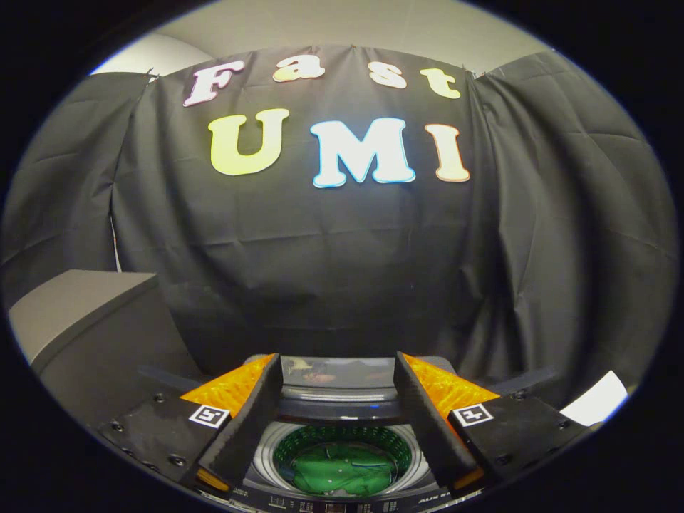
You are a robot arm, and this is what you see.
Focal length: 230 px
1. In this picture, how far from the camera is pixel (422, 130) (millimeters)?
Pixel (422, 130) sits about 772 millimeters away.
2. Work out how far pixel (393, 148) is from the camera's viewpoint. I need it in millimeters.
The depth is 764 millimeters.
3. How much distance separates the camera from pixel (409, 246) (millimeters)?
Roughly 838 millimeters from the viewpoint.
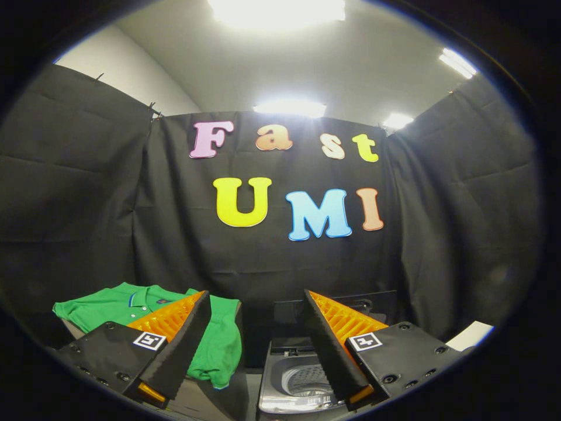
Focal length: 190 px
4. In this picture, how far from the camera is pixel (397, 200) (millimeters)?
Pixel (397, 200) sits about 1123 millimeters away.
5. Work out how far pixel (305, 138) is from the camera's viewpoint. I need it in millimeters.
The depth is 1209 millimeters.
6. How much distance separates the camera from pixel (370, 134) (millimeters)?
Roughly 1342 millimeters from the viewpoint.
